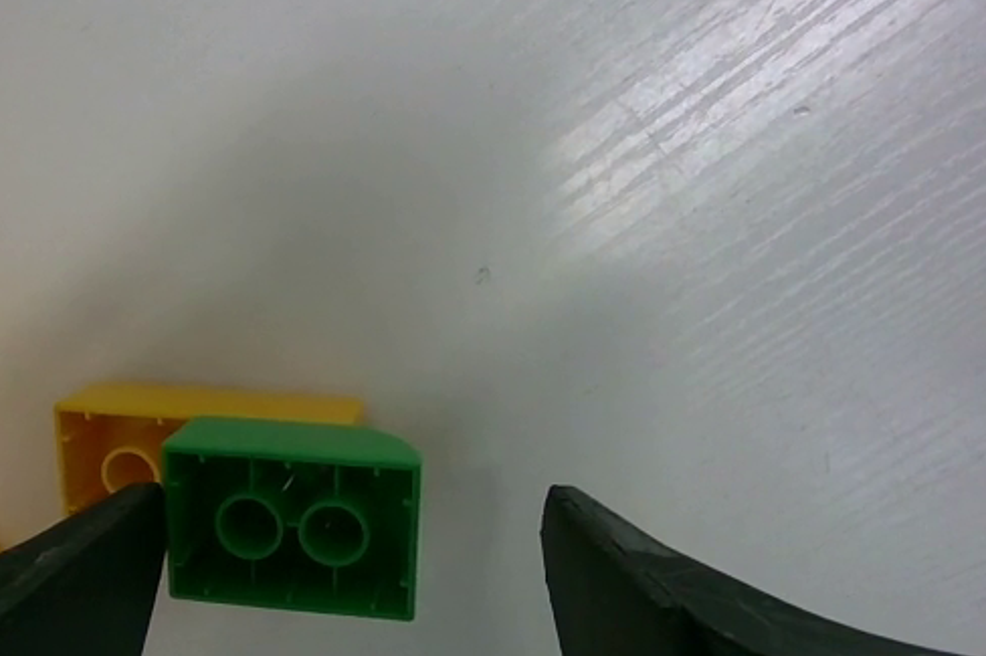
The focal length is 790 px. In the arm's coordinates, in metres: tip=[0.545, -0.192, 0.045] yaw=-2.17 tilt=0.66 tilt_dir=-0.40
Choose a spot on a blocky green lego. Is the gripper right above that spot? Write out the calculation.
Blocky green lego: at (291, 513)
Spot straight below the gripper: (350, 499)
Offset right in the picture ≈ -0.009 m
Offset up in the picture ≈ 0.000 m
Picture right, in the arm's axes = (cos(yaw), sin(yaw)) = (cos(-2.17), sin(-2.17)) = (-0.564, -0.826)
Picture up, in the arm's axes = (-sin(yaw), cos(yaw)) = (0.826, -0.564)
Move = offset right * picture right + offset up * picture up = -0.009 * (-0.564, -0.826) + 0.000 * (0.826, -0.564) = (0.005, 0.007) m
Goal = tip + move = (0.545, -0.192) + (0.005, 0.007) = (0.550, -0.185) m
Length of the move = sqrt(0.005^2 + 0.007^2) = 0.009 m
Lined up (within 0.02 m)? 0.009 < 0.02, so yes
